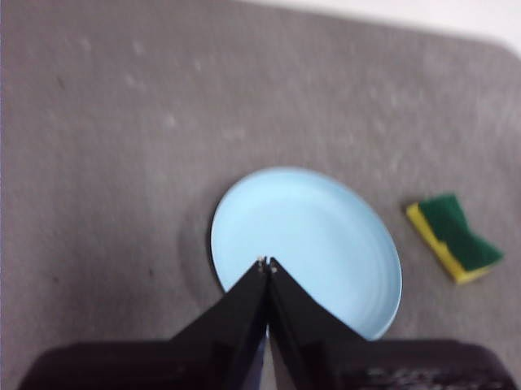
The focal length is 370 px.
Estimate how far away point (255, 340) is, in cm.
9.9
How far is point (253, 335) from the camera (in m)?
0.10
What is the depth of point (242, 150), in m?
0.46
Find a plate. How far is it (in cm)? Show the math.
Position in the image: (294, 215)
Opposite edges: (216, 212), (400, 275)
Span in the image = √((400 - 216)² + (275 - 212)²) = 194 px
Real span ≈ 21.0 cm
Distance = focal length · real span / span in the image = 370 · 21.0 / 194 = 40.1 cm
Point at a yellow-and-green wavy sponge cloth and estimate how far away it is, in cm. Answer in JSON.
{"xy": [466, 255], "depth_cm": 42.2}
